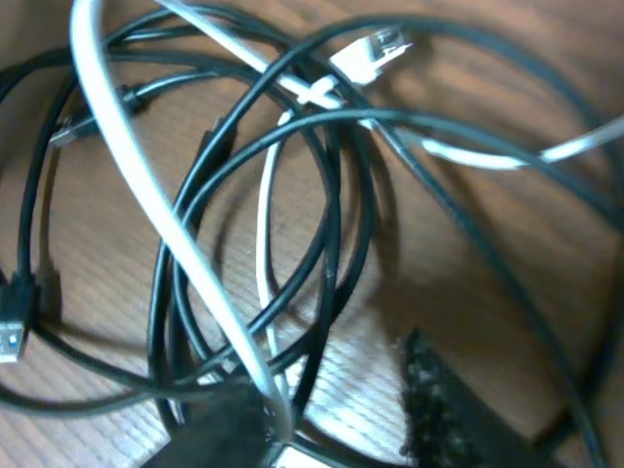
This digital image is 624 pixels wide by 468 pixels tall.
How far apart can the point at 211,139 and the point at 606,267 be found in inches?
5.32

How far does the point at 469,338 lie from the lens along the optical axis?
13.3cm

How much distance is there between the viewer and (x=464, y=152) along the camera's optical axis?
5.49 inches

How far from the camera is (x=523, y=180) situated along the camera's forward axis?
0.136 metres

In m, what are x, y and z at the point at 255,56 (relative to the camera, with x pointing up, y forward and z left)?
(0.068, 0.163, 0.022)

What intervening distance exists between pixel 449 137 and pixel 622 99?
55mm

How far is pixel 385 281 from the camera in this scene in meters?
0.143

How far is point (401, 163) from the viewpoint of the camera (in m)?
0.147

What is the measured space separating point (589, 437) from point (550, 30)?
0.130m

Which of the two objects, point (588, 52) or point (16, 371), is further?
point (16, 371)

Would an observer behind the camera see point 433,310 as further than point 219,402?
Yes

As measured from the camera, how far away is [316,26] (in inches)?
6.46

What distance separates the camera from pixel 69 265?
0.178 metres

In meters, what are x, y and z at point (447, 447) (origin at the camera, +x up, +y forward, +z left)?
(-0.034, 0.065, -0.021)

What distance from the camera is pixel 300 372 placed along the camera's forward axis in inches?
5.54

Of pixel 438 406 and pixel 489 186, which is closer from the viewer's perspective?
pixel 438 406

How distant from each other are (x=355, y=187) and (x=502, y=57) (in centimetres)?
6.8

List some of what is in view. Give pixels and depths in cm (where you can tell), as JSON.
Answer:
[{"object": "USB plug", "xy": [7, 330], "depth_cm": 17.2}, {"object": "white cord", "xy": [147, 195]}]
